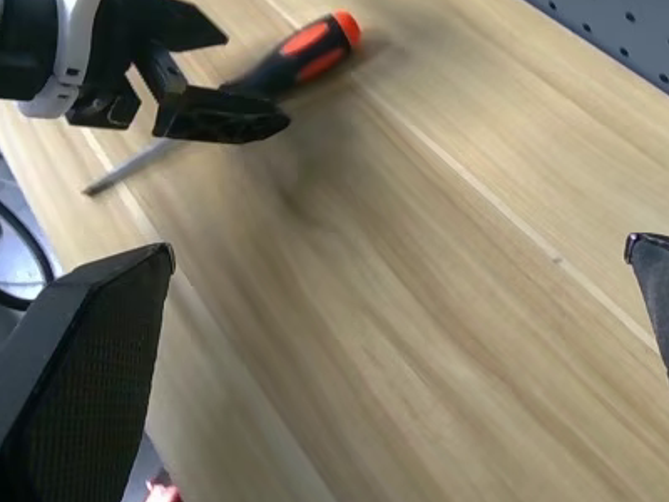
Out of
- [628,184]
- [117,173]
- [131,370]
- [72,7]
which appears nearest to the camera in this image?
[131,370]

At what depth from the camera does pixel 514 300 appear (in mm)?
290

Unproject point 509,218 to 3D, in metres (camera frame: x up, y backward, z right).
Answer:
(0.015, -0.306, 0.081)

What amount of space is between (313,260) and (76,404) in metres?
0.252

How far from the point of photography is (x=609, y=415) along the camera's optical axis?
26.2cm

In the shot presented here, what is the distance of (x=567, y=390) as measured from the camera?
0.269 metres

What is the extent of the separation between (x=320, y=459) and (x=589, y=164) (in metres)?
0.181

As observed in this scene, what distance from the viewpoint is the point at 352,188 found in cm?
33.5

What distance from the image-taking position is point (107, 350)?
0.081 m

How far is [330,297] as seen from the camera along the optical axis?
0.313m

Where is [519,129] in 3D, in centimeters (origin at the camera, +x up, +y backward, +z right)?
(6.1, -32.5, 9.2)

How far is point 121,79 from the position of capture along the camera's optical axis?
0.288 meters

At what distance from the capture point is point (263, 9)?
410 millimetres

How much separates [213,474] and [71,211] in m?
0.177

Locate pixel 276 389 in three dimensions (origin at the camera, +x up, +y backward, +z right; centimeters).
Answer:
(-6.1, -30.1, -2.6)

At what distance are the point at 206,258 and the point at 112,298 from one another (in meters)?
0.260

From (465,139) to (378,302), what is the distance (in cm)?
9.5

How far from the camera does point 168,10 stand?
302 mm

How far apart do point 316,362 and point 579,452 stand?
0.115 m

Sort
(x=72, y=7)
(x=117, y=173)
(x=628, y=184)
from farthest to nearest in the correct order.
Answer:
(x=117, y=173) → (x=628, y=184) → (x=72, y=7)

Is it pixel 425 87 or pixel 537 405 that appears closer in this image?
pixel 537 405

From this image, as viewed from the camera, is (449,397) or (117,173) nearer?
(449,397)
